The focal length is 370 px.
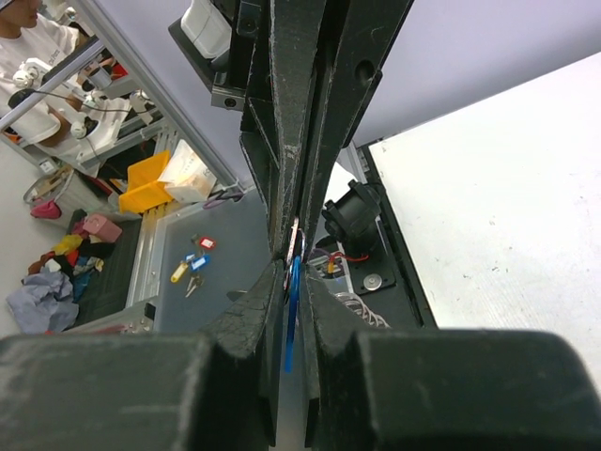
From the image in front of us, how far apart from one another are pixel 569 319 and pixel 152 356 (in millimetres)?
583

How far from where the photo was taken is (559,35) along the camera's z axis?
0.715 meters

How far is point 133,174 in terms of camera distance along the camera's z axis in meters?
1.007

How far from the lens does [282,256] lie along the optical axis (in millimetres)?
147

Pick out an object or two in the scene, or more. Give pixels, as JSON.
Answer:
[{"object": "keyring", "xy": [297, 240]}]

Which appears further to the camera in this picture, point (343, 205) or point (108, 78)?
point (108, 78)

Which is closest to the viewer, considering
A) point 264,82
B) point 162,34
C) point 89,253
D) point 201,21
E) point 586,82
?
point 264,82

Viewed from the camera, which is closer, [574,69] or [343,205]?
[343,205]

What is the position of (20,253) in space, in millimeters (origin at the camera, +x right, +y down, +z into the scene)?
(-1651, 171, 2167)

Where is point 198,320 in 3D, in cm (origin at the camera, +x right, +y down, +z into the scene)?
(-19.5, 18.8, 71.8)

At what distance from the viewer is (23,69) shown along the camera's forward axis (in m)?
1.054

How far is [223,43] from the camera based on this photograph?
1.388 ft

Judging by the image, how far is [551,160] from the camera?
613 millimetres

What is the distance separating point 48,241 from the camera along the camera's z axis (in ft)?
7.766

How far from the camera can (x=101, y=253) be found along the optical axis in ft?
7.751

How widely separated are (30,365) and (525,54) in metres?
0.926

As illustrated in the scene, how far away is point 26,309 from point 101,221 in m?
0.638

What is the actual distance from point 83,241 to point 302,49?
8.742 feet
